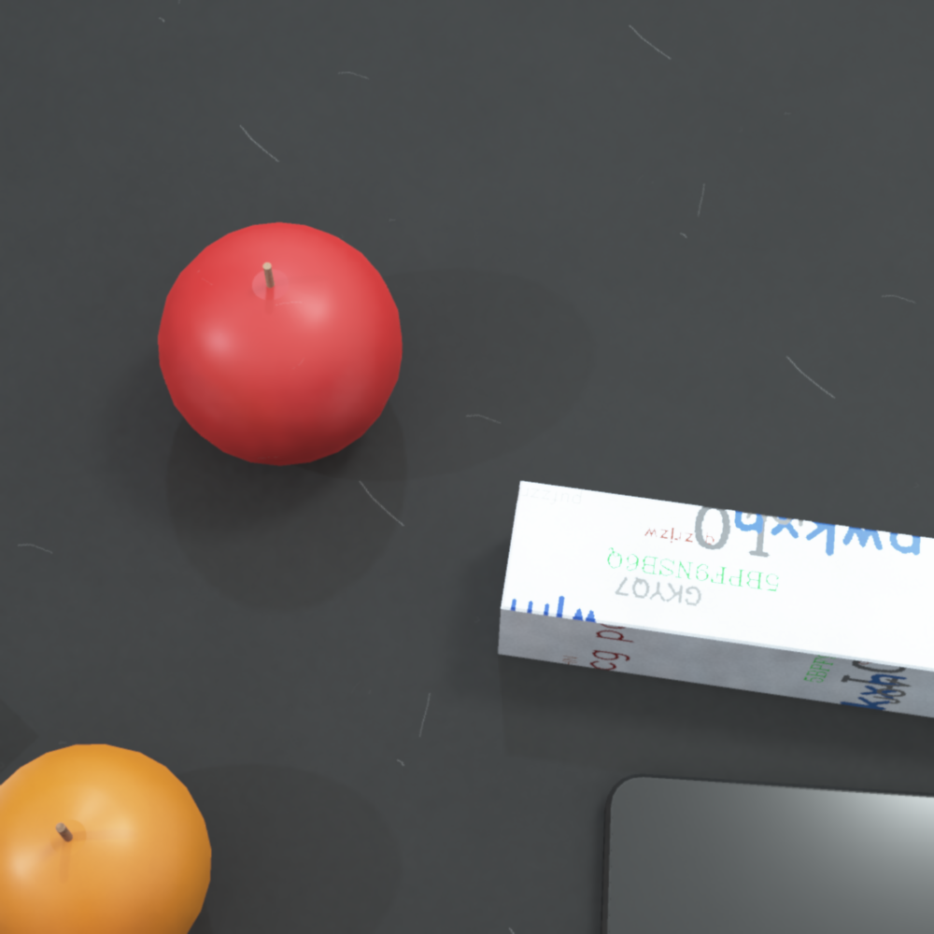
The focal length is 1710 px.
Input: How far does the camera sit from the surface at <791, 656>? In cm, please.
Output: 50.3
Input: Tell me the distance from the camera to the surface at <714, 683>. In cm, please.
Output: 53.3
Input: what depth is the surface at <828, 694> at
In cm, please.
Output: 52.6
Input: Please compute the straight-line distance between the surface at <714, 683> and the surface at <222, 133>. In cm, please.
Output: 27.0
